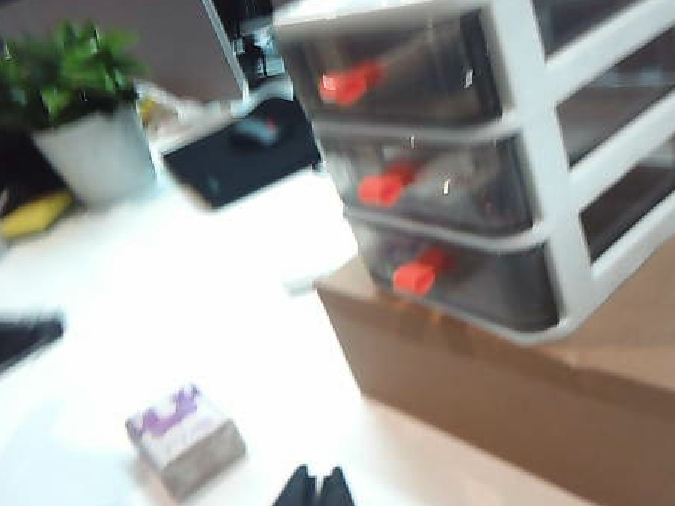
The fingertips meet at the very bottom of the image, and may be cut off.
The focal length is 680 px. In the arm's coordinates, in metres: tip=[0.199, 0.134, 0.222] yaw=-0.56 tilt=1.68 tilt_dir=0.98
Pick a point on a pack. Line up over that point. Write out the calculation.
Pack: at (185, 438)
Going straight down, the gripper lands: below the picture
Error right in the picture ≈ -0.173 m
Error up in the picture ≈ 0.250 m
Picture right, in the arm's axes = (cos(yaw), sin(yaw)) = (cos(-0.56), sin(-0.56)) = (0.847, -0.531)
Picture up, in the arm's axes = (-sin(yaw), cos(yaw)) = (0.531, 0.847)
Move = error right × picture right + error up × picture up = -0.173 × (0.847, -0.531) + 0.250 × (0.531, 0.847) = (-0.014, 0.304) m
Goal = tip + move = (0.199, 0.134) + (-0.014, 0.304) = (0.185, 0.438) m
Distance to move = √((-0.014)² + 0.304²) = 0.304 m
Lined up to begin with (within 0.02 m)? 0.304 ≥ 0.02, so no
